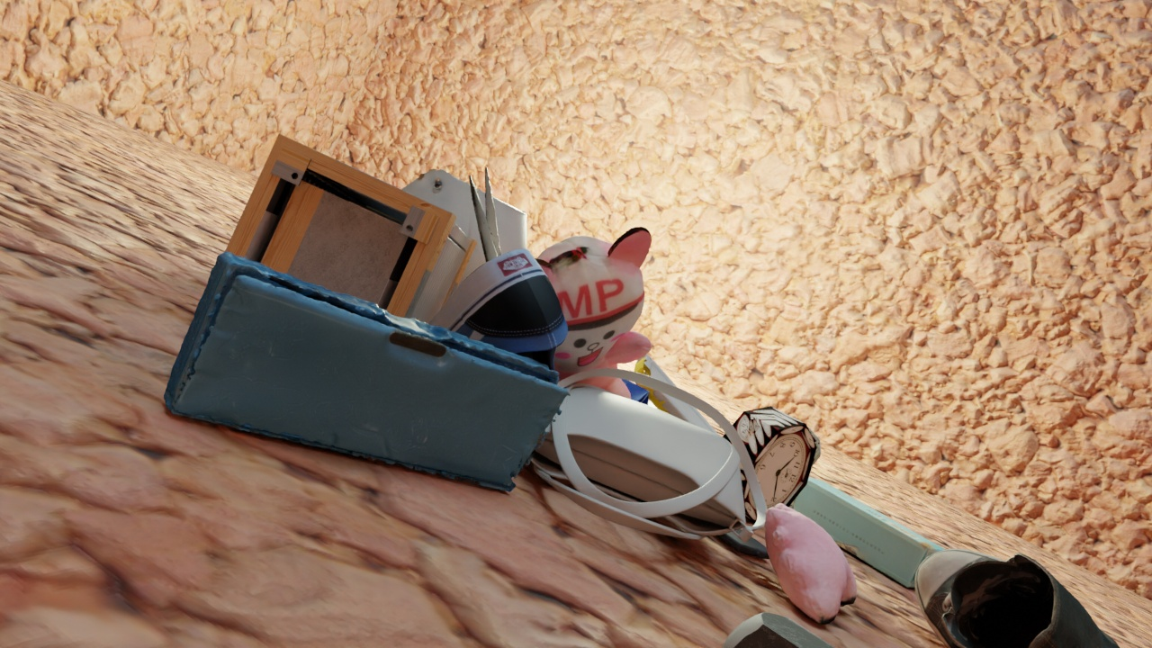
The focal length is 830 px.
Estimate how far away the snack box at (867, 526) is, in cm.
94.9
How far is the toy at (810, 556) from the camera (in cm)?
63.5
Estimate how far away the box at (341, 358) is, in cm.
49.4
